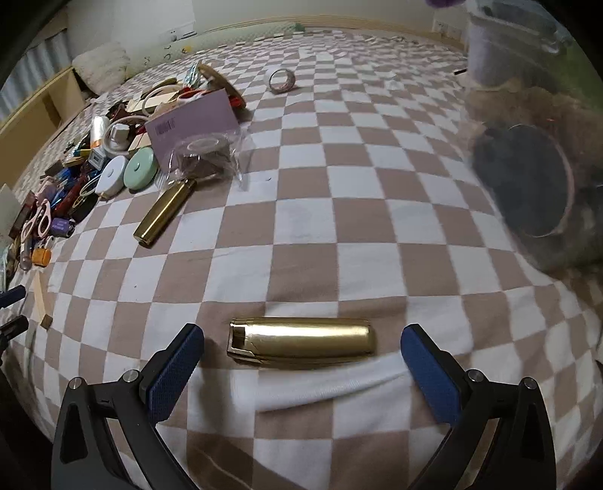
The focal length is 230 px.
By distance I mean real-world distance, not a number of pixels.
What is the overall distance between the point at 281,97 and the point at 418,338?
0.335m

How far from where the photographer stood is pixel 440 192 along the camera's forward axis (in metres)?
0.165

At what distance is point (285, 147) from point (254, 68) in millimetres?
379

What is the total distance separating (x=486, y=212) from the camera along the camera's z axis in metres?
0.155

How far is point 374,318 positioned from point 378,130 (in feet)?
0.646

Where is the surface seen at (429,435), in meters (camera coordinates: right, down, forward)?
(0.066, 0.091, 0.082)

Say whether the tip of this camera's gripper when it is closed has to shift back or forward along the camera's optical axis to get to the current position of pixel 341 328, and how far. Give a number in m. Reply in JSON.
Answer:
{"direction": "back", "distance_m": 0.021}

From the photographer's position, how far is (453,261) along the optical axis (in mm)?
133

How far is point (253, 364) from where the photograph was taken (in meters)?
0.110

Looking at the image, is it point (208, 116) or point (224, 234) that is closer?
point (224, 234)

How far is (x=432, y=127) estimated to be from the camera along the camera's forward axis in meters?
0.222

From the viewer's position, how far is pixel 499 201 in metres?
0.159

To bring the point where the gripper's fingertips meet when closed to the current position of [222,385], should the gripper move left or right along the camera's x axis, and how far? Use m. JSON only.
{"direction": "left", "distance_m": 0.044}

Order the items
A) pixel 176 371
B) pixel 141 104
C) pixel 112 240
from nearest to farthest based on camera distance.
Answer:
pixel 176 371
pixel 112 240
pixel 141 104

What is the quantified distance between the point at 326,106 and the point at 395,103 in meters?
0.099

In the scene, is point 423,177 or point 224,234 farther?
point 423,177

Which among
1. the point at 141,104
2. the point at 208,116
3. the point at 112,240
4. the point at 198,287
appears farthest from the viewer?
the point at 141,104

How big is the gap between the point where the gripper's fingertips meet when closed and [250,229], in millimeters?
72

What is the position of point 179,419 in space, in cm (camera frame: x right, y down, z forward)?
(-6.9, 8.9, 9.2)

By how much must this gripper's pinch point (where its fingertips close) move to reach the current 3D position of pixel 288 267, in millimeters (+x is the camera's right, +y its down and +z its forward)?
(-10, -32, 8)

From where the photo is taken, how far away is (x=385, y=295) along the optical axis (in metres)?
0.125

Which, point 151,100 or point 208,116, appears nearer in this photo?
point 208,116

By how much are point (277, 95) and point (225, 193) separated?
0.221m

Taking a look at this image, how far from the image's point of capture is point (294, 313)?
0.123 meters

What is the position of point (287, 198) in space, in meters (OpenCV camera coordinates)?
(-0.012, -0.044, 0.166)

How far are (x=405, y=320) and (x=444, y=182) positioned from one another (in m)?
0.135

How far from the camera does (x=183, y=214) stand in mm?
167
